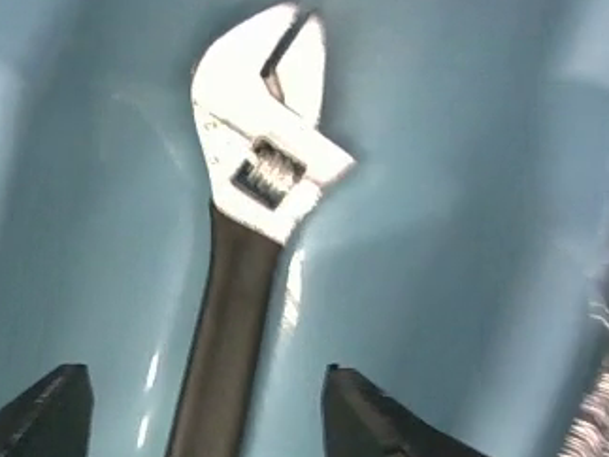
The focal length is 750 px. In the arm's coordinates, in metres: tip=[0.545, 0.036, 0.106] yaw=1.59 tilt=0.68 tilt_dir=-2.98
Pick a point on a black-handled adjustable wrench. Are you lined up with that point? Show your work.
Black-handled adjustable wrench: pixel (238, 303)
Where the gripper would land if lowered vertically: (235, 305)
Gap right in the picture ≈ 0.001 m
Gap up in the picture ≈ 0.001 m
Picture right, in the arm's axes = (cos(yaw), sin(yaw)) = (cos(1.59), sin(1.59)) = (-0.019, 1.000)
Picture up, in the arm's axes = (-sin(yaw), cos(yaw)) = (-1.000, -0.019)
Move = gap right · picture right + gap up · picture up = 0.001 · (-0.019, 1.000) + 0.001 · (-1.000, -0.019) = (-0.001, 0.001) m
Target = tip + move = (0.545, 0.036) + (-0.001, 0.001) = (0.544, 0.037) m
Length of the move = √((-0.001)² + 0.001²) = 0.001 m
Lined up (within 0.02 m)? 0.001 < 0.02, so yes
